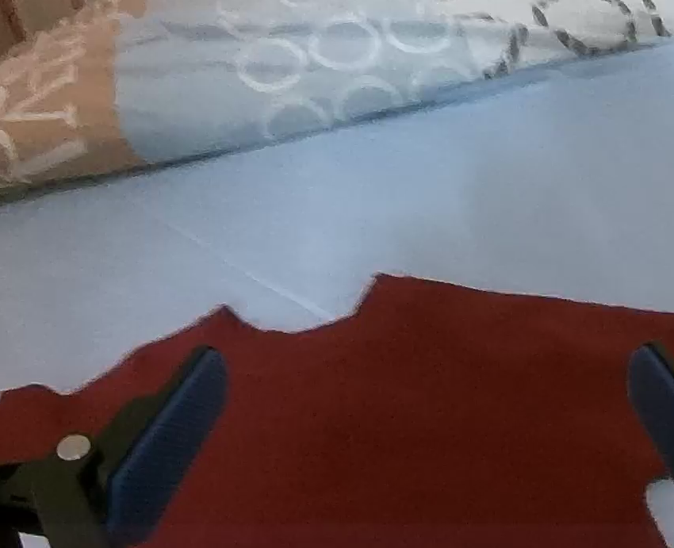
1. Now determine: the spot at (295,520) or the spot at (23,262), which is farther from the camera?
The spot at (23,262)
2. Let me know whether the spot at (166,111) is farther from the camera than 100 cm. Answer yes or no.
No
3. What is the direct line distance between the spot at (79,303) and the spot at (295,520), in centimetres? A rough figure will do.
36 cm
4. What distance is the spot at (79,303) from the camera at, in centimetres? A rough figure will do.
50 cm
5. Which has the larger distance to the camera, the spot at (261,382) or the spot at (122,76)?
The spot at (122,76)
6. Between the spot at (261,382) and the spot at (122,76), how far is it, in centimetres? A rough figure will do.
51 cm
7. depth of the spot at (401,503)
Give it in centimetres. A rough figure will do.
28 cm
